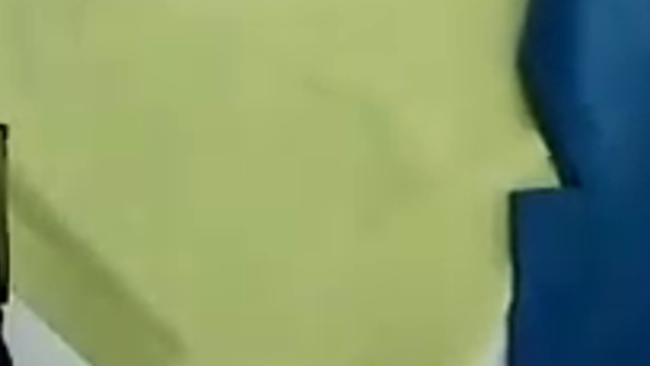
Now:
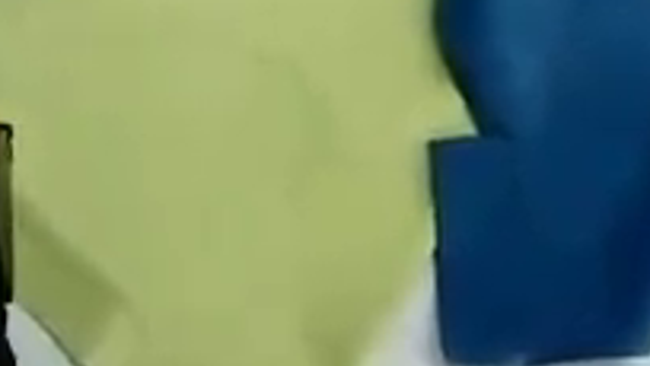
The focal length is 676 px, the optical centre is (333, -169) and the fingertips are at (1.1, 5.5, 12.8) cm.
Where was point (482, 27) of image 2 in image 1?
[569, 72]
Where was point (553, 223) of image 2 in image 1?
[630, 283]
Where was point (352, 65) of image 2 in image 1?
[426, 103]
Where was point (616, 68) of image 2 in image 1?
out of view
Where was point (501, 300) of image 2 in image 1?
[574, 359]
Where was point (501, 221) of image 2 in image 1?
[579, 278]
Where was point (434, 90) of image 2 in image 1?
[516, 137]
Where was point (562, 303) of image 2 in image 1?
[633, 365]
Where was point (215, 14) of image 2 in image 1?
[286, 42]
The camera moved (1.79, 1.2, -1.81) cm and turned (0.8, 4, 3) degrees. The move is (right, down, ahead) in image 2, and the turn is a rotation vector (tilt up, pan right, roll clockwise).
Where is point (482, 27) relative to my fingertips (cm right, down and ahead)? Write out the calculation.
Match in image 1: (569, 72)
Lens distortion: too large to triangulate
Estimated depth ≈ 25.3 cm
Right of the camera ≈ 5.9 cm
Down from the camera ≈ 7.7 cm
Offset = (right, down, depth) - fingertips = (5.9, 7.7, 25.3) - (1.1, 5.5, 12.8) = (4.8, 2.2, 12.5) cm
Would closing now pinch that exact spot? no
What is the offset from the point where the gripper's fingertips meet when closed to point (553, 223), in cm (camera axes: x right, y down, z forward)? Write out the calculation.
Match in image 1: (630, 283)
Lens distortion: too large to triangulate
Estimated depth ≈ 19.4 cm
Right of the camera ≈ 7.5 cm
Down from the camera ≈ 13.4 cm
Offset = (right, down, depth) - fingertips = (7.5, 13.4, 19.4) - (1.1, 5.5, 12.8) = (6.4, 7.9, 6.6) cm
Would closing now pinch that exact spot? no
